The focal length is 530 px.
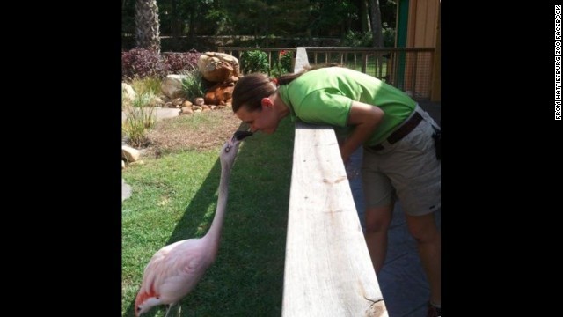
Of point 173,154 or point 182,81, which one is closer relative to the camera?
point 173,154

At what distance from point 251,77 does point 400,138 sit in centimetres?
91

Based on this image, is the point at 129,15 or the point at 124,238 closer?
the point at 124,238

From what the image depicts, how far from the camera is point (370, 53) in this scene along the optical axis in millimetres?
9406

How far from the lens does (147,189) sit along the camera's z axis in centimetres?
652

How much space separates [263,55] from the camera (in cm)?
1427

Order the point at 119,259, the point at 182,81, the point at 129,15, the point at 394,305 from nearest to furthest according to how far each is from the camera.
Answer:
1. the point at 119,259
2. the point at 394,305
3. the point at 182,81
4. the point at 129,15

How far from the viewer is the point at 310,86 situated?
269 cm

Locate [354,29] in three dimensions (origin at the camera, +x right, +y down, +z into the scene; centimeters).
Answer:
(428, -751, 3062)

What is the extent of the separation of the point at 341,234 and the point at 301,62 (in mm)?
3665

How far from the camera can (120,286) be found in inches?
97.5

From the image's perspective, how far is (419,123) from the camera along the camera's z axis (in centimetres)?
298

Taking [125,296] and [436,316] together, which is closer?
[436,316]

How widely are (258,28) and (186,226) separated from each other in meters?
23.2

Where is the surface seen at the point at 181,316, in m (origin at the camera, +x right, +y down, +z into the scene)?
(-0.72, 1.13, 3.78)

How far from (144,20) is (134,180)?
992 centimetres

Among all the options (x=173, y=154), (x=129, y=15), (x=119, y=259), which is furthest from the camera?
(x=129, y=15)

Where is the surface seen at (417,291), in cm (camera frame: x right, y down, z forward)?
(98, 97, 381)

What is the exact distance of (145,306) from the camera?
10.6 ft

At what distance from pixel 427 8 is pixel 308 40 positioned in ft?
54.7

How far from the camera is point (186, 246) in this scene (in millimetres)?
3133

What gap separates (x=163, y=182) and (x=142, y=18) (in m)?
10.2

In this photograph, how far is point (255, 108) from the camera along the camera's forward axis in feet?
9.60
